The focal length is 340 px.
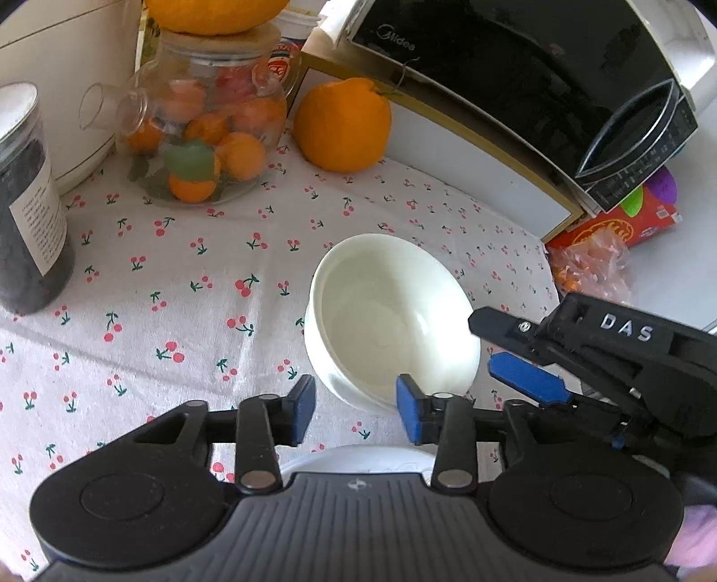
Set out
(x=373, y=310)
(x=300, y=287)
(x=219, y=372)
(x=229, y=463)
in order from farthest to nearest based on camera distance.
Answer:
(x=300, y=287) > (x=373, y=310) > (x=219, y=372) > (x=229, y=463)

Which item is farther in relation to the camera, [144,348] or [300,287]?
[300,287]

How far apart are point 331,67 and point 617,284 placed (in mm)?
606

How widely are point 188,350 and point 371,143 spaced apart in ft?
0.69

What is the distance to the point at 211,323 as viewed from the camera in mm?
171

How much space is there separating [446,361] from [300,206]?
153 millimetres

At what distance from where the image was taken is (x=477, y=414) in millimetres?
91

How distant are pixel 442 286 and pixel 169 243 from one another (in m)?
0.16

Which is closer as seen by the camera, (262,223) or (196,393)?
(196,393)

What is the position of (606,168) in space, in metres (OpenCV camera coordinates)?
(0.302, -0.165, 0.291)

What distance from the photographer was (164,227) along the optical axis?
0.18 metres

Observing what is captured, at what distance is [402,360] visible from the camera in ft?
0.60

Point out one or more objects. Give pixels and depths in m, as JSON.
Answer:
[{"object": "white bowl", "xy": [390, 322], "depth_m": 0.186}, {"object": "cherry-print cloth", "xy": [179, 277], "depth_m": 0.173}]

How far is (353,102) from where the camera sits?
227mm

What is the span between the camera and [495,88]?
0.24m

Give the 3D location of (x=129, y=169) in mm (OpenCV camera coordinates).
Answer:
(-164, -99, 186)

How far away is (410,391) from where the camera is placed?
0.12m

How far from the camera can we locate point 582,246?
542 millimetres
